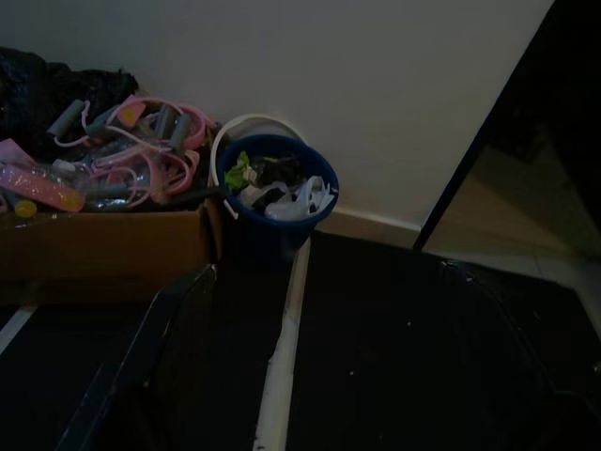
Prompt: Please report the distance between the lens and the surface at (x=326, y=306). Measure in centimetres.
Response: 103

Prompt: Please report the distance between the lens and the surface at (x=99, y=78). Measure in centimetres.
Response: 93

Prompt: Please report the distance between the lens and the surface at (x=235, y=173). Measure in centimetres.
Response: 88

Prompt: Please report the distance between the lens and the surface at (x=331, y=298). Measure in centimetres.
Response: 105

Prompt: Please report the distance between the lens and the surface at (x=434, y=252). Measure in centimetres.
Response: 124

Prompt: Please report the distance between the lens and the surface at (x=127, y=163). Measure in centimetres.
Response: 79

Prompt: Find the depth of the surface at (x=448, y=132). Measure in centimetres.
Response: 94

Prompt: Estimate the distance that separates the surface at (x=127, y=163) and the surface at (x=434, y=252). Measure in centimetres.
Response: 93

